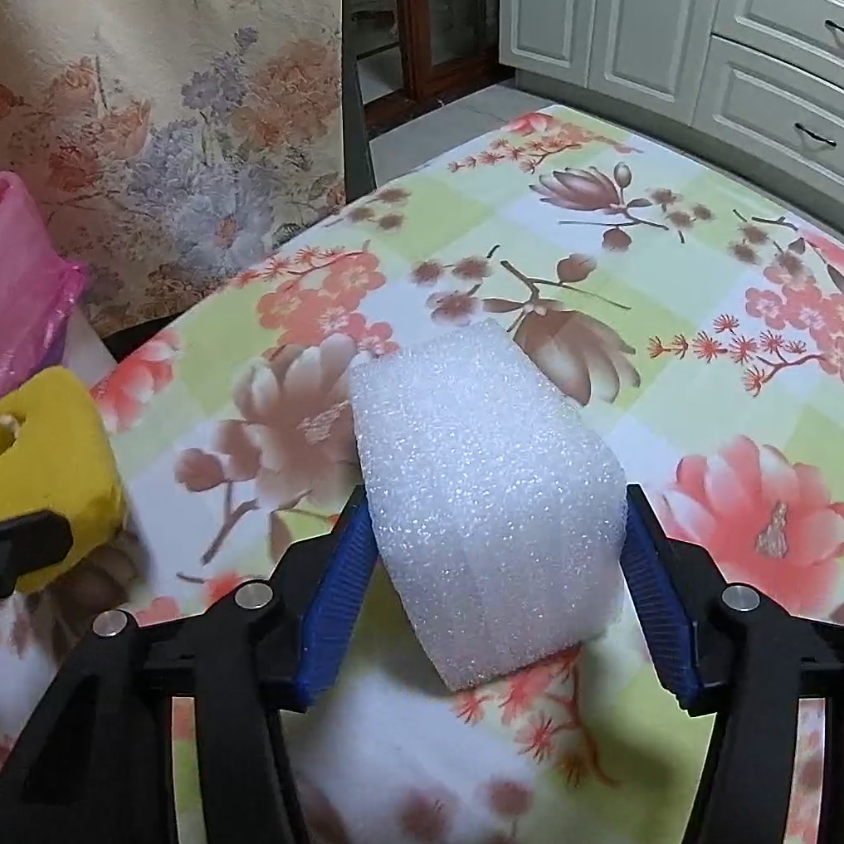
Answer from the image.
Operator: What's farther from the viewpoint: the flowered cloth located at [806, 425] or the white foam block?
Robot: From the camera's viewpoint, the farther of the flowered cloth located at [806, 425] and the white foam block is the flowered cloth.
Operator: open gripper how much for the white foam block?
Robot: A grasp on the white foam block requires a jaw opening of about 52 millimeters.
